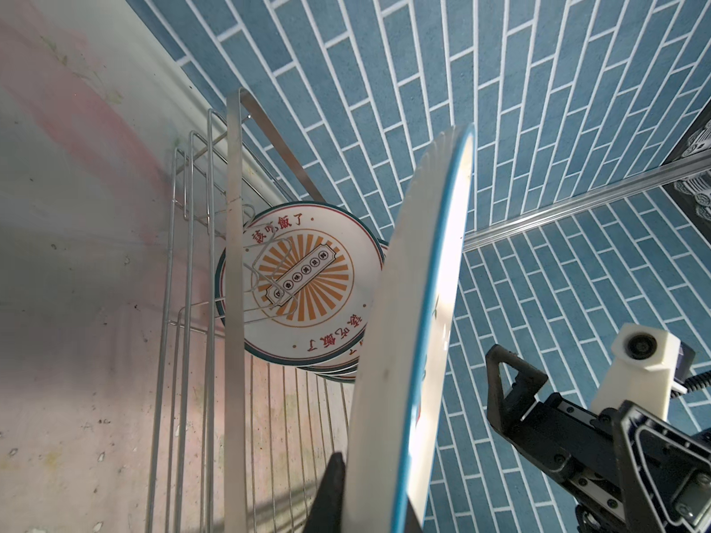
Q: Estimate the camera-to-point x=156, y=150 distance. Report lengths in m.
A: 0.316 m
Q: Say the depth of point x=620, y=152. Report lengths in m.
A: 0.687 m
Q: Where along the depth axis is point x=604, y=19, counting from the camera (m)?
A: 0.459 m
